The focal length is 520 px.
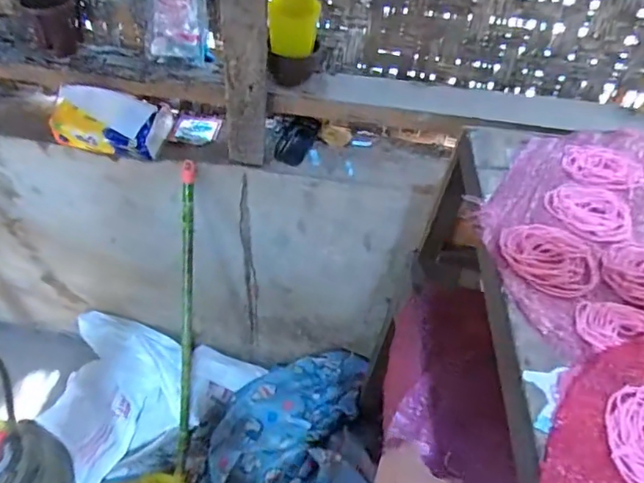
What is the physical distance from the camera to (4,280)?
1.308 m

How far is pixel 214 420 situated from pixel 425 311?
0.814 m

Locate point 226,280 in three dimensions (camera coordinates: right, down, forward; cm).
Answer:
(-21.7, 8.7, 114.6)

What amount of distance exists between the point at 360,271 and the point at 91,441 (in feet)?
2.553

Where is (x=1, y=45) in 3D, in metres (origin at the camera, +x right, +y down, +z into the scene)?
(-0.545, -0.333, 0.819)

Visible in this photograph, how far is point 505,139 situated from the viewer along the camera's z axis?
2.091 ft

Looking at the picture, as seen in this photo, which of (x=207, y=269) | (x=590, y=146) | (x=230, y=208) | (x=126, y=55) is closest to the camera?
(x=590, y=146)

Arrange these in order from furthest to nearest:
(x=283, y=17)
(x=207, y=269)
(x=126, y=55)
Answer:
1. (x=207, y=269)
2. (x=126, y=55)
3. (x=283, y=17)

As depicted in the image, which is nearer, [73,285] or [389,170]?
[389,170]

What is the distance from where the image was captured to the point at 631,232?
0.544m

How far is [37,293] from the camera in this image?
1328 millimetres

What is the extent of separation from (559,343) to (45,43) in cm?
83.3

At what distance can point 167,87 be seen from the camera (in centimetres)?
81.2

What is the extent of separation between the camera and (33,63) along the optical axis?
2.783 ft

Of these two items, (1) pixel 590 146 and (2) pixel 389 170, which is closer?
(1) pixel 590 146

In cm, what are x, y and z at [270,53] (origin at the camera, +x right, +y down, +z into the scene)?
(-8.0, -28.5, 77.6)

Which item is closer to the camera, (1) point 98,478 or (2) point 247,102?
(2) point 247,102

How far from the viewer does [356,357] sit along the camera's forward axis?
129.9cm

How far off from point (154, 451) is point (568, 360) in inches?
42.22

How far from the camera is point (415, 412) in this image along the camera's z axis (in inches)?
25.87

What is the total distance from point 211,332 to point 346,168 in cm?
65.4

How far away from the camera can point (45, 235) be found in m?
1.089

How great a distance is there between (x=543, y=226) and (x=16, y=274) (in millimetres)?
1261
